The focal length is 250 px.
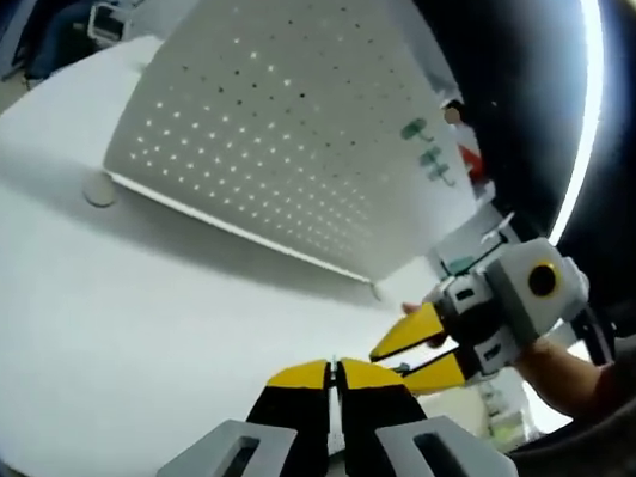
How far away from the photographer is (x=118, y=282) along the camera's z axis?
0.202 meters

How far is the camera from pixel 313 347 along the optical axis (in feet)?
1.239

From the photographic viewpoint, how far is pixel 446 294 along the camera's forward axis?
15.2 cm

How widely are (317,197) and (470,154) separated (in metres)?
4.722

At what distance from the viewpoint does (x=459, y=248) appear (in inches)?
190.78

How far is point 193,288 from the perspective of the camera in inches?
11.01

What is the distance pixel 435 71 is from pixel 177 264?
362.1 centimetres

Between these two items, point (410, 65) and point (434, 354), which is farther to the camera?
point (434, 354)

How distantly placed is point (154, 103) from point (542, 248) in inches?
15.17

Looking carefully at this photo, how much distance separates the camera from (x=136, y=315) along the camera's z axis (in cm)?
20.1

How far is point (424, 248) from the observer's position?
2.158 feet

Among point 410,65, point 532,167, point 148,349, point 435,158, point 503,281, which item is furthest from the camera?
point 532,167

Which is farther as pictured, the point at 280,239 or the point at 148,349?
the point at 280,239

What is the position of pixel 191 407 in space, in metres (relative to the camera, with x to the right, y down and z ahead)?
(-0.125, 0.163, 0.185)

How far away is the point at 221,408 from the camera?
0.207 metres

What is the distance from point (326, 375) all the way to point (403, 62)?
1.085 ft

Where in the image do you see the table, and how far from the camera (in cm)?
(123, 342), 17.2 cm

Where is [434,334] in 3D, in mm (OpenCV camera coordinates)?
(64, 53, 122)
